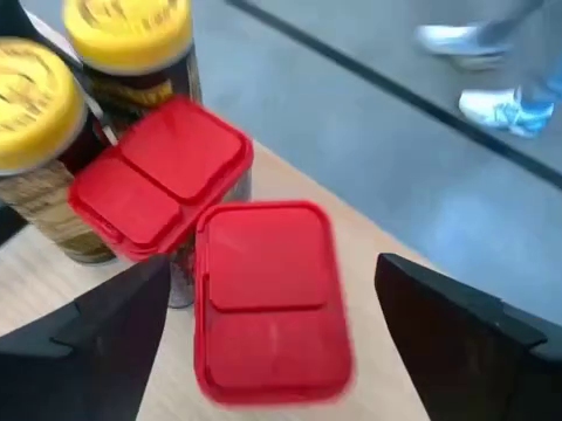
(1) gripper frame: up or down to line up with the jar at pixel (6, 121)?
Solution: Up.
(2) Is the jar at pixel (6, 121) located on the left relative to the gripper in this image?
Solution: Yes.
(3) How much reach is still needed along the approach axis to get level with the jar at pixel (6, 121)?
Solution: 2.6 centimetres.
